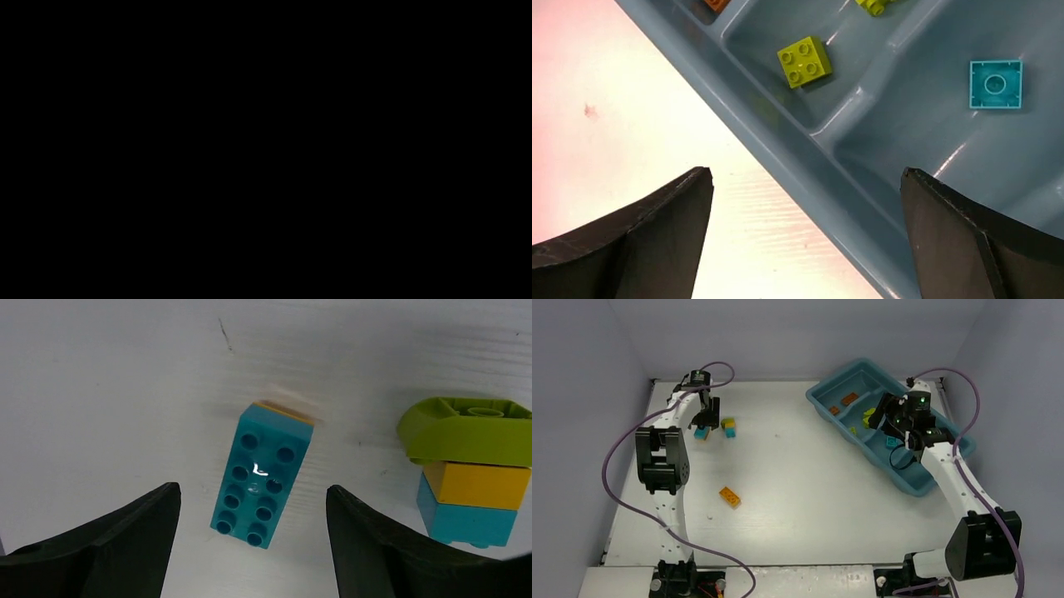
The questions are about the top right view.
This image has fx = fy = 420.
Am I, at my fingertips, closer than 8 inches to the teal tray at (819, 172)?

Yes

